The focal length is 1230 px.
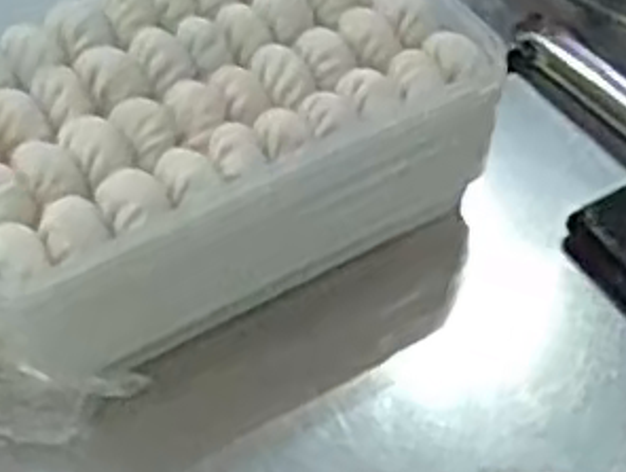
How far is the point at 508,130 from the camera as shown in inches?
31.15

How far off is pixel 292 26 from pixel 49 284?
20.5 cm

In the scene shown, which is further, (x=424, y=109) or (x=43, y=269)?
(x=424, y=109)

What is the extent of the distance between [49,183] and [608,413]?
0.31 metres

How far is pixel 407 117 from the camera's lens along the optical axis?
627 millimetres

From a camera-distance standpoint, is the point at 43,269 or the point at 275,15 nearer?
the point at 43,269

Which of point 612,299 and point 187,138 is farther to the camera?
point 612,299

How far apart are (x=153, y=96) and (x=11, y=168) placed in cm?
9.2

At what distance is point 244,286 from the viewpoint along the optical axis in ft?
2.11

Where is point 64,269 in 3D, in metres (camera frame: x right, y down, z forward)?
(-0.114, 0.015, 0.565)

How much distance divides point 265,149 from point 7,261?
0.14m

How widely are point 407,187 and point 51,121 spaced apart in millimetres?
196

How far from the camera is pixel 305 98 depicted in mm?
637

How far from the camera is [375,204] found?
664 mm

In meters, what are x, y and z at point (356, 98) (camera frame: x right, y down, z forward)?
(0.022, -0.070, 0.625)

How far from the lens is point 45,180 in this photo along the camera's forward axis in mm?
588

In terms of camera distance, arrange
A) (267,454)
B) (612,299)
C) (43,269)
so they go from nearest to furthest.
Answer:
(43,269) → (267,454) → (612,299)

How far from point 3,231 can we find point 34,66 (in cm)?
11.1

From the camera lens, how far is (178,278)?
602 mm

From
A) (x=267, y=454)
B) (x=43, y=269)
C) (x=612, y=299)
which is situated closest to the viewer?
(x=43, y=269)

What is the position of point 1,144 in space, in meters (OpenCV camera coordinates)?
(-0.156, -0.045, 0.611)

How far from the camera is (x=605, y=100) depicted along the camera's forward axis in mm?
776

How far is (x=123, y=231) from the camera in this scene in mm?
575
